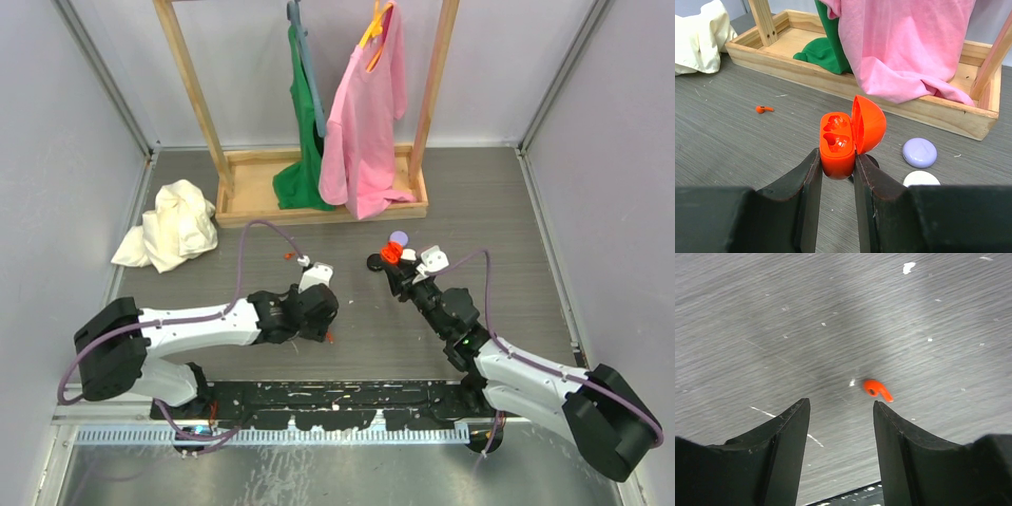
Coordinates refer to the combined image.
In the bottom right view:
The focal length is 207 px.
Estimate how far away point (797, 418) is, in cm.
10.8
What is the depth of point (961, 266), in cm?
16.8
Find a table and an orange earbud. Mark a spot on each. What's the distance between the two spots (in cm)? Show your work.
Table: pixel (754, 316), depth ~ 17.0 cm
Orange earbud: pixel (876, 389), depth ~ 18.9 cm
Gap across the image ~ 12.1 cm
Depth gap = 18.9 - 17.0 = 1.9 cm
Straight-line distance = sqrt(gap across the image**2 + depth gap**2) = sqrt(12.1**2 + 1.9**2) = 12.2 cm
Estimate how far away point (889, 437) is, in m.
0.096
